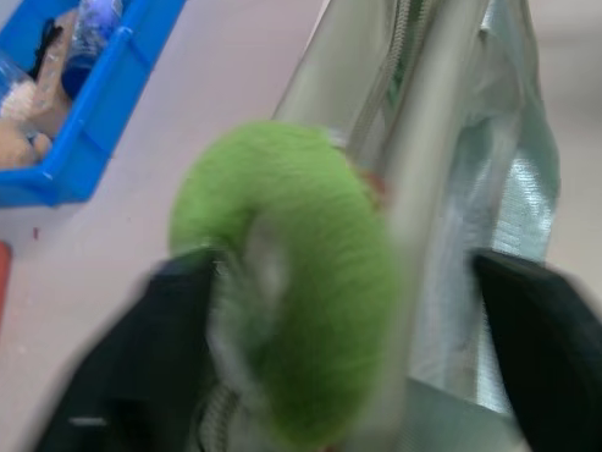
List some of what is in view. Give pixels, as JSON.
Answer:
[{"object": "fuzzy ring", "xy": [292, 273]}]

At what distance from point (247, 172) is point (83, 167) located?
37.3cm

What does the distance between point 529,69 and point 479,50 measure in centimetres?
5.1

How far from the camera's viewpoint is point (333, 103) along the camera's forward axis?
16.5 centimetres

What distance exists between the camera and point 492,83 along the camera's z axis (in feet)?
0.565

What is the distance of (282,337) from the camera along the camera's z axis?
91mm

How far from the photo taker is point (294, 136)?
0.106 meters

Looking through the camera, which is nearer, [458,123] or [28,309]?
[458,123]

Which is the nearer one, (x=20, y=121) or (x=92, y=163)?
(x=92, y=163)

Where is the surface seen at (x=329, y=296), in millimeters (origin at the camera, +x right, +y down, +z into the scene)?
(5, 13, 87)

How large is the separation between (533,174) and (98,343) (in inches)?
7.45

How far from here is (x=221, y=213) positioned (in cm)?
10.9

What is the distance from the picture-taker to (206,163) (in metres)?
0.114

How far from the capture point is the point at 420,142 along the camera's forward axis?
4.71 inches

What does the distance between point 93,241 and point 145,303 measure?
14.10 inches

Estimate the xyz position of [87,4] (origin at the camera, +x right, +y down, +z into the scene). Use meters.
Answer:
(-0.246, -0.256, 0.559)

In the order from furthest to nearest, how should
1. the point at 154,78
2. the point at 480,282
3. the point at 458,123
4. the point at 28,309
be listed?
the point at 154,78
the point at 28,309
the point at 458,123
the point at 480,282

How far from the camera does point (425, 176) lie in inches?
4.51
